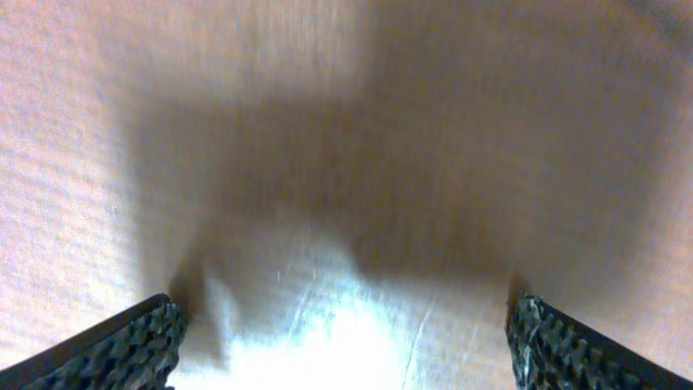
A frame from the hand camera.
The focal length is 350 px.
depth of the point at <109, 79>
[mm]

82 millimeters

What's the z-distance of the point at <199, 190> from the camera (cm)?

8.9 centimeters

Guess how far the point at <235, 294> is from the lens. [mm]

95 millimeters

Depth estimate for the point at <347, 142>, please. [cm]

8.6 centimeters

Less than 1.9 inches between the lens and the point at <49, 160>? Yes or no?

no

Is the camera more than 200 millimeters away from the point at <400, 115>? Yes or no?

no

